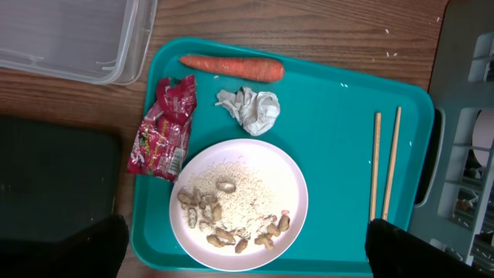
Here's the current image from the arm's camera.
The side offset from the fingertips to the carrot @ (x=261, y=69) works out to 0.7in to the right.
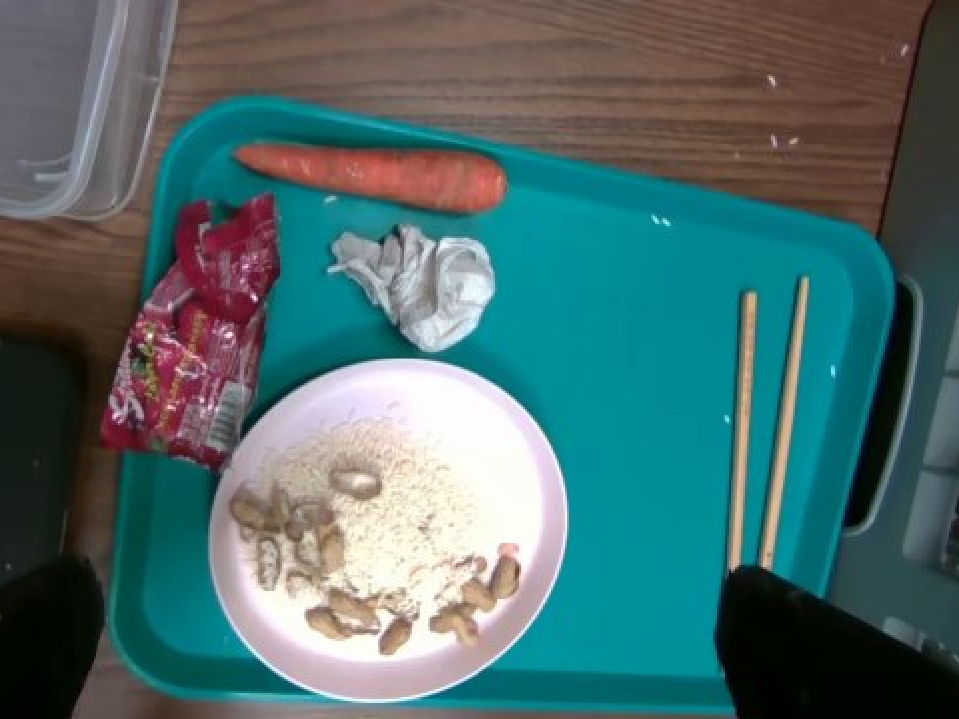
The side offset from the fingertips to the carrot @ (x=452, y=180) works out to 0.8in to the right.
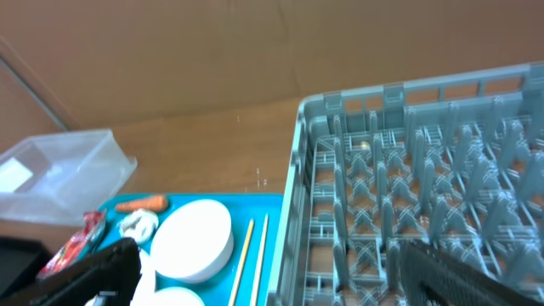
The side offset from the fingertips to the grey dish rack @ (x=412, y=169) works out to 8.4in to the right.
